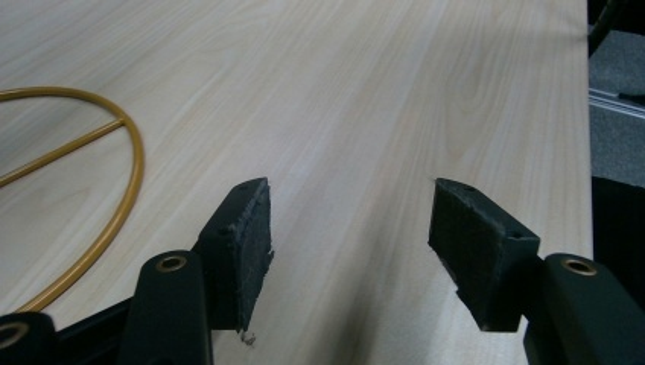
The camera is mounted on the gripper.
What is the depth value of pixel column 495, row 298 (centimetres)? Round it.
about 7 cm

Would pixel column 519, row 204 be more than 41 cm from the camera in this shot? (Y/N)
N

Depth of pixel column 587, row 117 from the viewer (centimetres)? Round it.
about 20 cm

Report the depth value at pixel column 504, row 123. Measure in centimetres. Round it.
about 20 cm

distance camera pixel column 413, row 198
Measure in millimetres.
about 166 mm

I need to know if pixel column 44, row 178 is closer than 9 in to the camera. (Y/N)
Y

